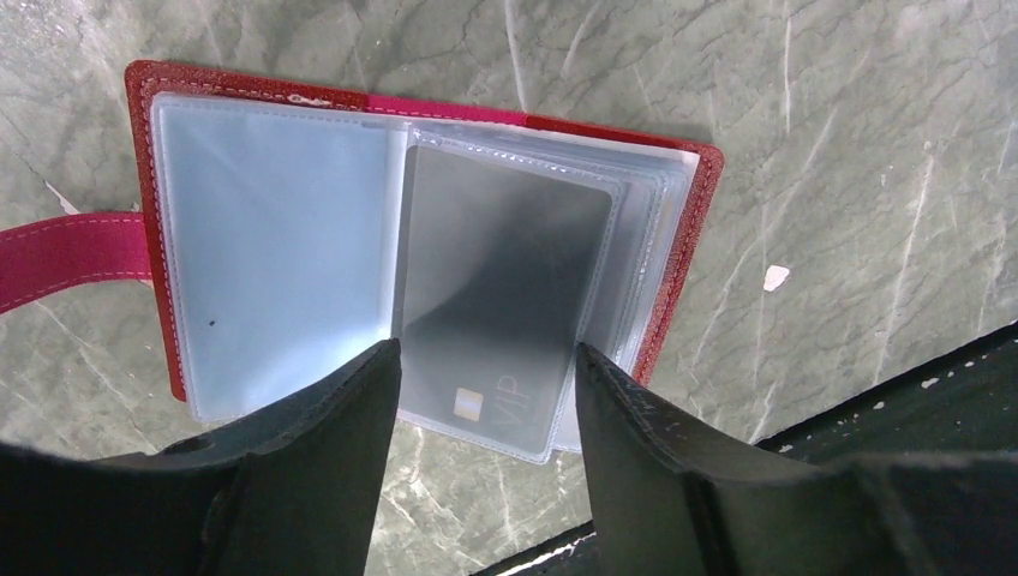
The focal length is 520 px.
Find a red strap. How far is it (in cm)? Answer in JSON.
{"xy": [61, 252], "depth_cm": 14.0}
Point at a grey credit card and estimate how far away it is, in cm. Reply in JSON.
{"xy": [503, 225], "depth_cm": 13.3}
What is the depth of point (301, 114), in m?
0.13
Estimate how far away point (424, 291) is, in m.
0.15
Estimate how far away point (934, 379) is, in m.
0.21
